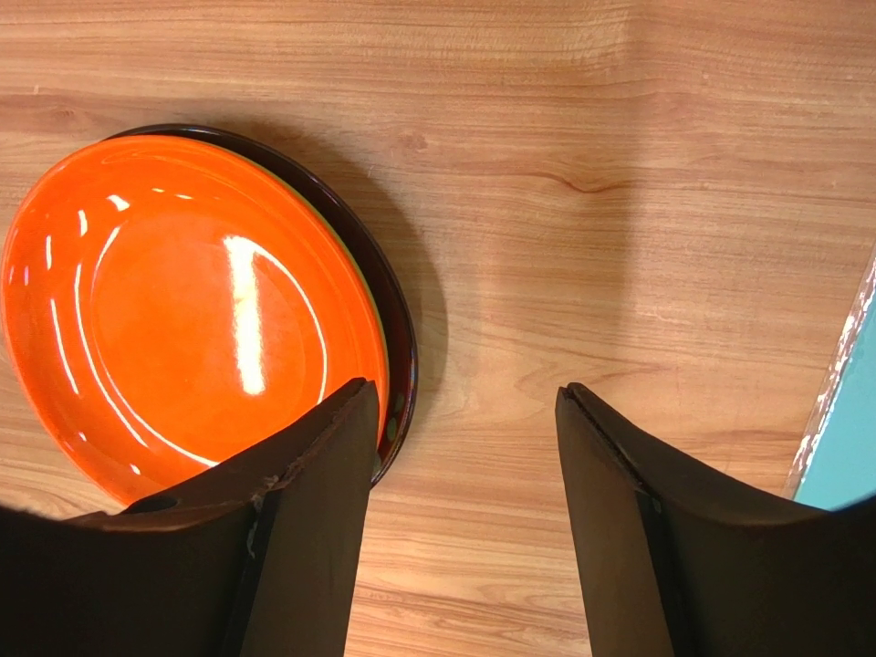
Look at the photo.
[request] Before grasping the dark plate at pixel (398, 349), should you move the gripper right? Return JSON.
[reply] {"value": false}
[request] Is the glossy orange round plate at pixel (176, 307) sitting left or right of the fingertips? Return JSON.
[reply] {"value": "left"}
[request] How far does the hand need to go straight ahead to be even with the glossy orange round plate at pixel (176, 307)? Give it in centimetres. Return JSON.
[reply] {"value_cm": 6.4}
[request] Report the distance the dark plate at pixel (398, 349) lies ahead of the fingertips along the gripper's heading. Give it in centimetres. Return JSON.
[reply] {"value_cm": 3.9}
